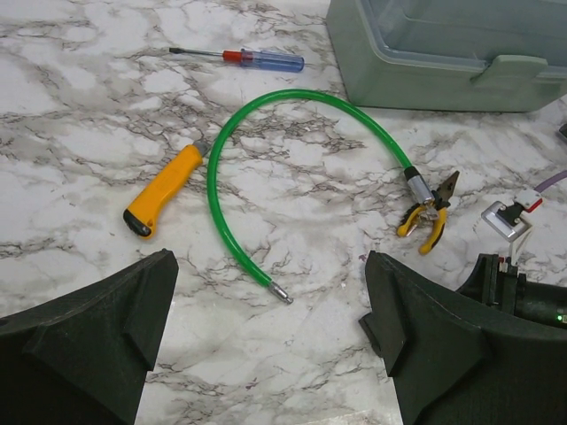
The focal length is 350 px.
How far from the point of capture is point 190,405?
0.335 metres

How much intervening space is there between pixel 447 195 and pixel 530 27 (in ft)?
0.767

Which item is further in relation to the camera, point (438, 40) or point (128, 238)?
point (438, 40)

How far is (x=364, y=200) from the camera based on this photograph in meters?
0.476

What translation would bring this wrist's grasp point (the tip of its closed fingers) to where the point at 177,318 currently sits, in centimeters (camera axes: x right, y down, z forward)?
(-10.7, 8.7, 21.2)

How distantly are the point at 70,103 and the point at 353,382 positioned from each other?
46.6 centimetres

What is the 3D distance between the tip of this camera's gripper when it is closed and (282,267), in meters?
0.264

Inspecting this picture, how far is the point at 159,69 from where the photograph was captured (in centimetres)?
46.6

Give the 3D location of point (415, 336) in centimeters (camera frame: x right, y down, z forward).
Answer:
(3.7, 3.4, 9.9)

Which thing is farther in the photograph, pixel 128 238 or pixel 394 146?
pixel 394 146

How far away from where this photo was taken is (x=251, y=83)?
19.62 inches

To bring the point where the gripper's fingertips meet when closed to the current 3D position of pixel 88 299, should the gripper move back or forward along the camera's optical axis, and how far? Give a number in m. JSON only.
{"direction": "back", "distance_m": 0.057}

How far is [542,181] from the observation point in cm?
58.9

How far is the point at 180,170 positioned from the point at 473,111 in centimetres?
50.8

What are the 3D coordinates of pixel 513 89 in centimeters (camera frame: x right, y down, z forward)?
(35.4, -19.8, 53.6)

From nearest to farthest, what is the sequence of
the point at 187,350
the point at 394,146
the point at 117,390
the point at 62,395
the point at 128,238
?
the point at 62,395 → the point at 117,390 → the point at 187,350 → the point at 128,238 → the point at 394,146

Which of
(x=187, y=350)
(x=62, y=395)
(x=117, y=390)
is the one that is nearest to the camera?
(x=62, y=395)

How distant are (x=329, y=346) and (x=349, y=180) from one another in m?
0.221

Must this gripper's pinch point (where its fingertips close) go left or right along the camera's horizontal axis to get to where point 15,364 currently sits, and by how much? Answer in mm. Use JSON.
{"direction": "left", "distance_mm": 43}

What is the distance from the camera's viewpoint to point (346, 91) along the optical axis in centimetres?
53.0

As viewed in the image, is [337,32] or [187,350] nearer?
[187,350]

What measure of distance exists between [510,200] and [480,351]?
58.5 cm

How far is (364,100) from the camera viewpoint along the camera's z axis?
51.8 cm

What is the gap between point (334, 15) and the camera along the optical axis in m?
0.542

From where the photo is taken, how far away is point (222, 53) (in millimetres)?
484

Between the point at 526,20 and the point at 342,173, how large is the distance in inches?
11.63

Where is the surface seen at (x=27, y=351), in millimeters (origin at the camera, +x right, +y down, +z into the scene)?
(-50, 26, 66)
